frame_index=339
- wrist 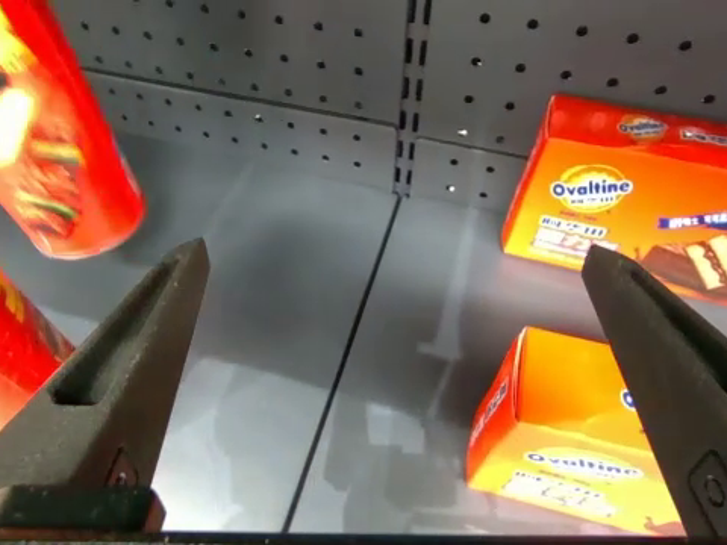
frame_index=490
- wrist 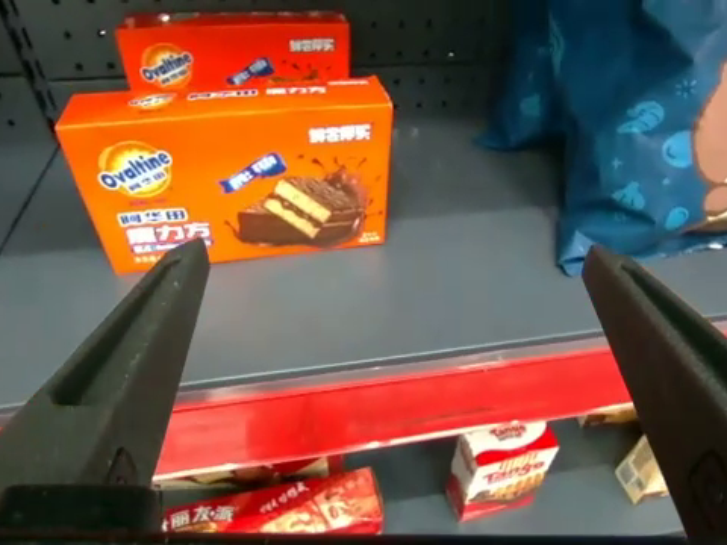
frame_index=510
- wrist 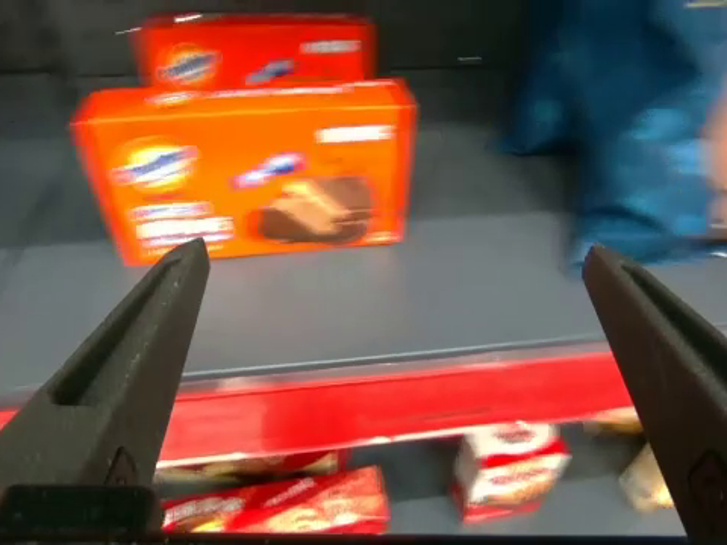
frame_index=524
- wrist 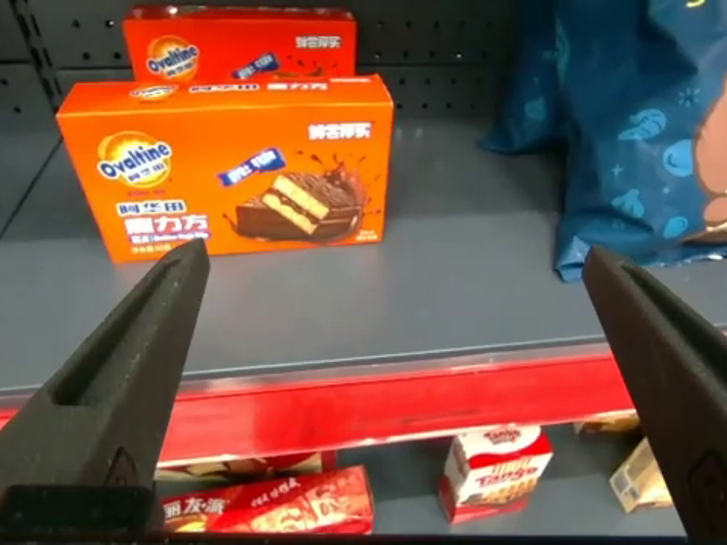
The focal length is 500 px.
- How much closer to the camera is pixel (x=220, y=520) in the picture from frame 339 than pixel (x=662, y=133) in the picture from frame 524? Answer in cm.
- 4.6 cm
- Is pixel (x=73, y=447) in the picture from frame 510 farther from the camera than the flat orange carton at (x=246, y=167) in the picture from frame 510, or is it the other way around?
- the flat orange carton at (x=246, y=167) in the picture from frame 510
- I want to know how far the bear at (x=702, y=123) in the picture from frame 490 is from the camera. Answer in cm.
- 29.0 cm
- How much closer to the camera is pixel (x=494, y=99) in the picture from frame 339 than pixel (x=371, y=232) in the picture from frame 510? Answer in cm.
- 4.7 cm
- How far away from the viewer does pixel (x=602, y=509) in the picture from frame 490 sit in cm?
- 64.4 cm
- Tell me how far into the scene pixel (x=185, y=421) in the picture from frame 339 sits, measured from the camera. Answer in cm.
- 28.2 cm
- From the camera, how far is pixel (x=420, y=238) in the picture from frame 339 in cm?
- 36.3 cm
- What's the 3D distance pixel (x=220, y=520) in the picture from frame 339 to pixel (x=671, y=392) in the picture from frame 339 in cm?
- 23.1 cm
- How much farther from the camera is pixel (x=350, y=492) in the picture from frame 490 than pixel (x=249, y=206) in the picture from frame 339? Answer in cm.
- 16.2 cm
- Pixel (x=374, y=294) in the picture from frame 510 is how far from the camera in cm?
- 32.3 cm
